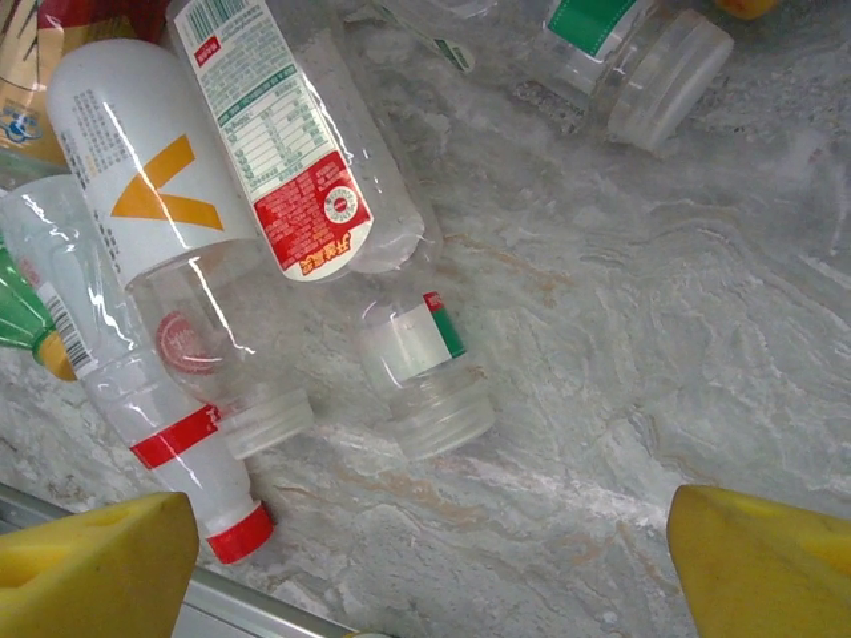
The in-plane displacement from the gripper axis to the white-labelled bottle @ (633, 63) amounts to 0.063 m right and 0.076 m up.
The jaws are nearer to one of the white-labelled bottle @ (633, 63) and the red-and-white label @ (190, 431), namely the white-labelled bottle.
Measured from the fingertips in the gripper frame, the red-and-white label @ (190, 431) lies 0.114 m left, 0.082 m down and 0.133 m forward.
